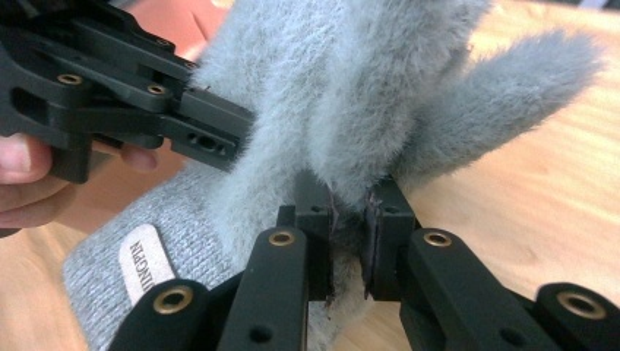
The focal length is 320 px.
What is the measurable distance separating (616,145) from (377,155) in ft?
0.758

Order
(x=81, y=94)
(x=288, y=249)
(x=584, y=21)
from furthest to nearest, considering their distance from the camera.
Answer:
(x=584, y=21), (x=81, y=94), (x=288, y=249)

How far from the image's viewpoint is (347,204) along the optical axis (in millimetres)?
89

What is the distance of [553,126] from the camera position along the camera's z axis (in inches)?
9.26

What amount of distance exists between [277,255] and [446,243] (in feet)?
0.119

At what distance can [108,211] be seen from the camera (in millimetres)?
238

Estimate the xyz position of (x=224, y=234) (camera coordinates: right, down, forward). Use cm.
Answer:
(-3.0, 2.1, 11.3)

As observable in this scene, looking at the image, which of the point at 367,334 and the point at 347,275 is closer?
the point at 347,275

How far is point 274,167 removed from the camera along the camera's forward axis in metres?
0.097

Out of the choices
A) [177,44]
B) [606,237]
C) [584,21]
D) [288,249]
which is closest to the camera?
[288,249]

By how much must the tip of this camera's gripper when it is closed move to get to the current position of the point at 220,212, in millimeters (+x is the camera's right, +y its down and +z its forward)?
(-41, 7, 1)

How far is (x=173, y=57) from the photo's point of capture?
136mm

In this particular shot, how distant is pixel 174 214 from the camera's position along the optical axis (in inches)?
5.34

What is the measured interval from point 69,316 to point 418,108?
0.972ft

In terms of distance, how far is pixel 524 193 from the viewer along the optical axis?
213 millimetres

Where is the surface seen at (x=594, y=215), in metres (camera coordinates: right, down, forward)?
(0.176, 0.025, 0.195)

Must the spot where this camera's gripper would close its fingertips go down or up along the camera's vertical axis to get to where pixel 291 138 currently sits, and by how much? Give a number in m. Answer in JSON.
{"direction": "up", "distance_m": 0.018}

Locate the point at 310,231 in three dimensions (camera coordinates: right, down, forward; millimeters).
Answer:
(0, 14, 76)

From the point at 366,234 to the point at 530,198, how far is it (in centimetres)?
18.1

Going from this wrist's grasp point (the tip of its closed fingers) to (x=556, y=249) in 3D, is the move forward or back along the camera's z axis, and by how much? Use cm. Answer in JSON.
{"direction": "forward", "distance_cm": 7.7}

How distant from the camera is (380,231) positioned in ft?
0.246

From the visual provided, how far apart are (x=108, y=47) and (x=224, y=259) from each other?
0.097 meters

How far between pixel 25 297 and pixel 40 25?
25.7cm

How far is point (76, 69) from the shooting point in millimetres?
100

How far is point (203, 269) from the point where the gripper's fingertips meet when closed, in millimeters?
54

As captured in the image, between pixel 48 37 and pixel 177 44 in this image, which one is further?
pixel 177 44
